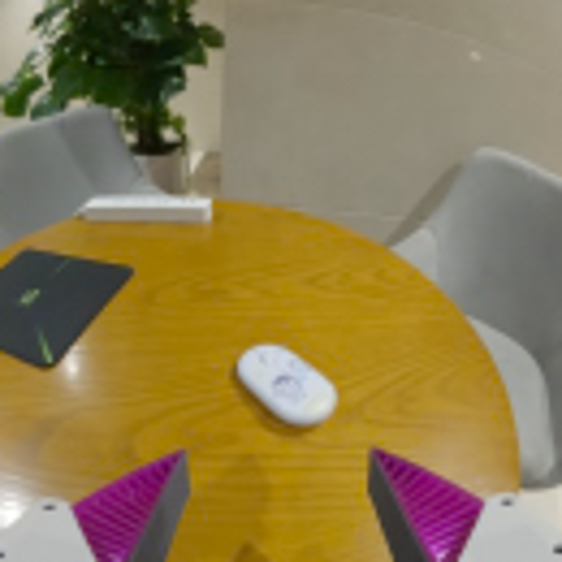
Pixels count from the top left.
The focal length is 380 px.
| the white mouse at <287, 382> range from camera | 33.1 cm |
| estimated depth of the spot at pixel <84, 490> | 24.3 cm |
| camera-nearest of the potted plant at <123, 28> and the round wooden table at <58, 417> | the round wooden table |
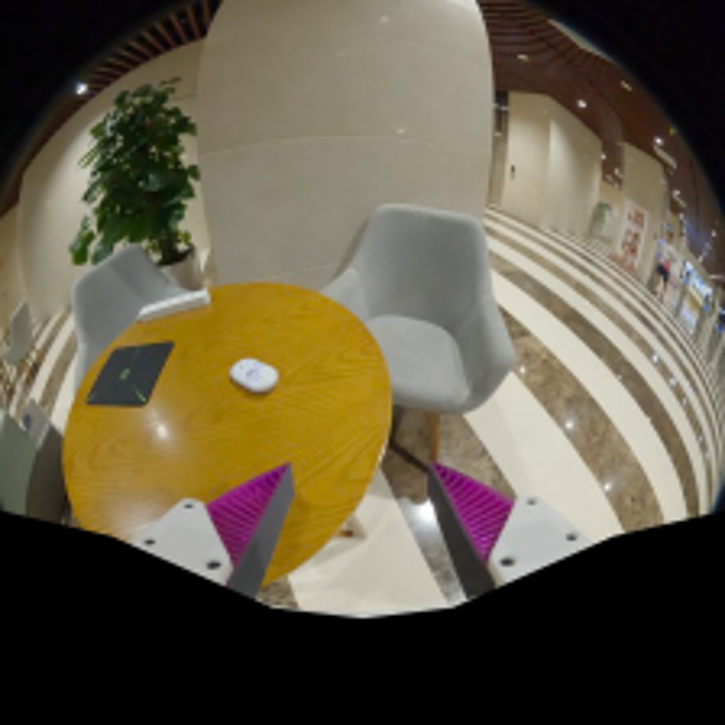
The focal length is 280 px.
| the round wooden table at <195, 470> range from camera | 35.5 cm |
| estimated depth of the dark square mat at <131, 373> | 49.1 cm |
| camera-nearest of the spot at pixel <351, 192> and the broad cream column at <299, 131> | the broad cream column at <299, 131> |
